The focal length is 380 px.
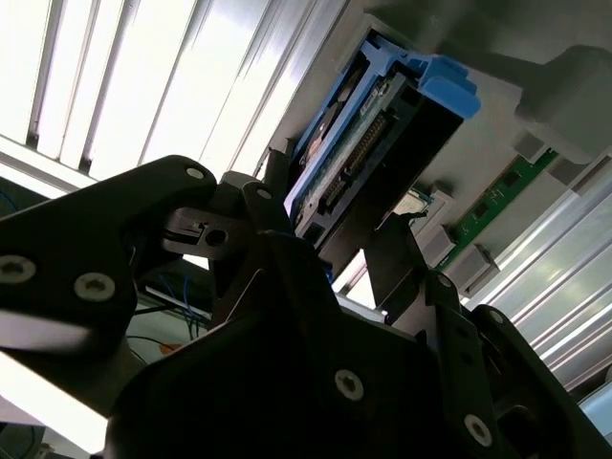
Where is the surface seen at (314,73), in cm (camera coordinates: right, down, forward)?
(0.6, -9.9, 24.3)

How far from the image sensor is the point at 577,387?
1.306 feet

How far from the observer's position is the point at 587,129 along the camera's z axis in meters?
0.120

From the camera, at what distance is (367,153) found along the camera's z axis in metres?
0.118

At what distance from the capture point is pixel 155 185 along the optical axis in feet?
0.307

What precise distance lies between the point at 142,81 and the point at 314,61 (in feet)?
0.382

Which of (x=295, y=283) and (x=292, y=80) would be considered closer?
(x=295, y=283)

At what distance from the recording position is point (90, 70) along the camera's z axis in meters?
0.252

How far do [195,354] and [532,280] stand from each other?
0.342 metres

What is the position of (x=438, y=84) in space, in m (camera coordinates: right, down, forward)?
(0.035, -0.037, 0.098)

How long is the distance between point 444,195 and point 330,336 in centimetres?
22.8

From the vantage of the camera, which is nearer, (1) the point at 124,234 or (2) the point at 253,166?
(1) the point at 124,234

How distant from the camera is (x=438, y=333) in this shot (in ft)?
0.288

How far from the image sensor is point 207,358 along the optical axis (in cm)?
6.5

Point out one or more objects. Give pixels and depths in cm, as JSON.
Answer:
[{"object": "disk", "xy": [353, 162], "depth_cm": 12.2}]

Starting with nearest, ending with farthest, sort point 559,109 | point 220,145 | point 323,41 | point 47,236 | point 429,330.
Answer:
point 47,236 → point 429,330 → point 559,109 → point 323,41 → point 220,145

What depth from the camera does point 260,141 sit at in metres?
0.274

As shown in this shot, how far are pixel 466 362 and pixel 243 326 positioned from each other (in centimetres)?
4.9
